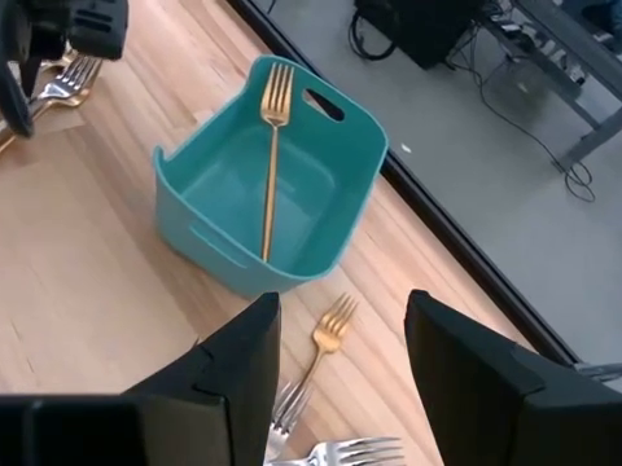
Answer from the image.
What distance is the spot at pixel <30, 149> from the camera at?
0.332m.
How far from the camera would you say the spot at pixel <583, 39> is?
2.190m.
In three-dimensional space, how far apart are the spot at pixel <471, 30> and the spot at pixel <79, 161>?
2.527m.
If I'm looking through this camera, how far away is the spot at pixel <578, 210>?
2.396m.
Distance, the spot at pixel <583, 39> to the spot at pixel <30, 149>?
2.657m.
